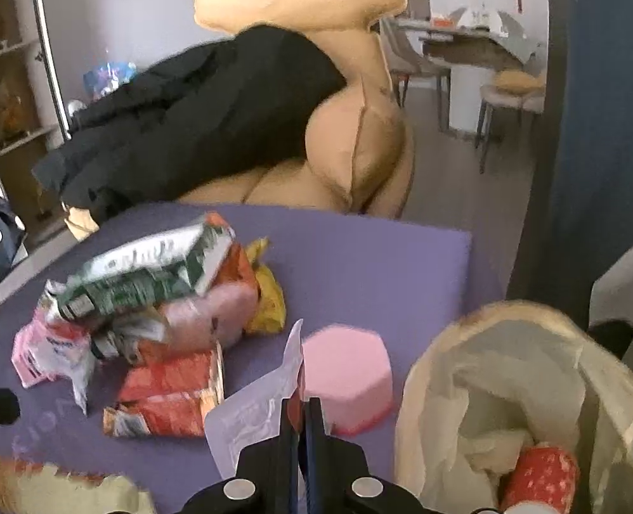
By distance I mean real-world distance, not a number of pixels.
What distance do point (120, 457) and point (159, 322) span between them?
97mm

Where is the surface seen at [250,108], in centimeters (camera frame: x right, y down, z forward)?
(-11.9, -28.1, 69.3)

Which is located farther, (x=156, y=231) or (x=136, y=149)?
(x=136, y=149)

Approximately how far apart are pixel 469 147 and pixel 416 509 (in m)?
2.730

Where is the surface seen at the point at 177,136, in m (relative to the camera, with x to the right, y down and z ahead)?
(-0.248, -0.226, 0.663)

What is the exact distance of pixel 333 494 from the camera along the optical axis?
0.073 metres

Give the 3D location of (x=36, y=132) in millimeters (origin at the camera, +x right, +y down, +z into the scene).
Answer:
(-1394, -700, 1558)

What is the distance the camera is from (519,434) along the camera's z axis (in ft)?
0.828

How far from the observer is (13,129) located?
146.7cm

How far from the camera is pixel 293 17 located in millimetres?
965

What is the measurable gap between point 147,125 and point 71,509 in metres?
0.749

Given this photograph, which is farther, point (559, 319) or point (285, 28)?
point (285, 28)

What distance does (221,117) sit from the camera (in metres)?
0.673

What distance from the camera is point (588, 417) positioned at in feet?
0.735

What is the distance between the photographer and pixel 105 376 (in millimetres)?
280

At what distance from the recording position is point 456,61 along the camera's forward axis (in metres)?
2.381

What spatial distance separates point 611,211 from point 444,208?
1.458 meters

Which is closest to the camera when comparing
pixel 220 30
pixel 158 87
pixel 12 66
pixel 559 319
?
pixel 559 319

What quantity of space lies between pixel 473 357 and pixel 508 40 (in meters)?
2.461

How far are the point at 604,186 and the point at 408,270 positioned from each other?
0.813ft

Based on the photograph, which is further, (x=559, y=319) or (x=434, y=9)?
(x=434, y=9)

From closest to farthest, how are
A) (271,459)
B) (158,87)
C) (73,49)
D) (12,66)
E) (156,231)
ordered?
(271,459)
(156,231)
(158,87)
(12,66)
(73,49)

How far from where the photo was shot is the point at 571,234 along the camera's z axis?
386 mm
